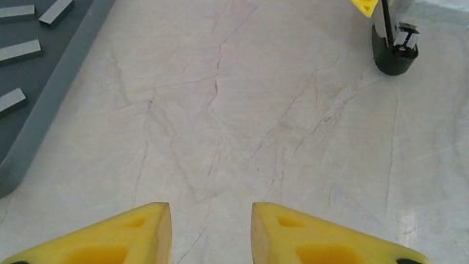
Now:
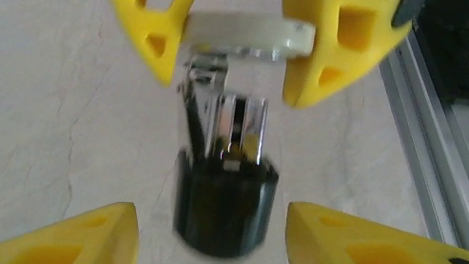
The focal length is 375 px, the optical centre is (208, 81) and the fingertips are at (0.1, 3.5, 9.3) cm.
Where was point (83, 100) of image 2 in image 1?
[232, 27]
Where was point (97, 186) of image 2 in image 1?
[237, 91]
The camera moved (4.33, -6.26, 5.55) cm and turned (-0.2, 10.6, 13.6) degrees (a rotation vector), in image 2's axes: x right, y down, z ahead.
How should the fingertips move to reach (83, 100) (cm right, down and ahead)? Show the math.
In image 1: (232, 27)
Lens distortion: small
With the camera's turn undone = (232, 27) rotated by (0.2, -10.6, -13.6) degrees = (149, 29)
Parallax in y = 29 - 100 = -71 px
Pixels from centre = 29 - 81 = -52 px
Depth = (focal length * move down - pixels from centre * move ahead) / parallax = (375 * (-6.26) - (-52) * 5.55) / (-71) = (-2347.5 - (-288.6)) / (-71) = -2058.9 / (-71) = 29.0 cm
Right of the camera = (x - centre x) * depth / focal length = (83 - 208) * 29.0 / 375 = -9.7 cm
Down from the camera = (y - centre y) * depth / focal length = (100 - 81) * 29.0 / 375 = 1.5 cm
Offset = (right, down, depth) - fingertips = (-9.7, 1.5, 29.0) - (0.1, 3.5, 9.3) = (-9.8, -2.0, 19.7) cm
Between the fingers? no
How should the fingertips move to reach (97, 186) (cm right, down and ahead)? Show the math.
In image 1: (237, 91)
Lens distortion: small
With the camera's turn undone = (237, 91) rotated by (0.2, -10.6, -13.6) degrees = (169, 91)
Parallax in y = 91 - 186 = -95 px
Pixels from centre = 91 - 81 = 10 px
Depth = (focal length * move down - pixels from centre * move ahead) / parallax = (375 * (-6.26) - 10 * 5.55) / (-95) = (-2347.5 - 55.5) / (-95) = -2403 / (-95) = 25.3 cm
Right of the camera = (x - centre x) * depth / focal length = (97 - 208) * 25.3 / 375 = -7.5 cm
Down from the camera = (y - centre y) * depth / focal length = (186 - 81) * 25.3 / 375 = 7.1 cm
Offset = (right, down, depth) - fingertips = (-7.5, 7.1, 25.3) - (0.1, 3.5, 9.3) = (-7.6, 3.6, 16.0) cm
Between the fingers? no
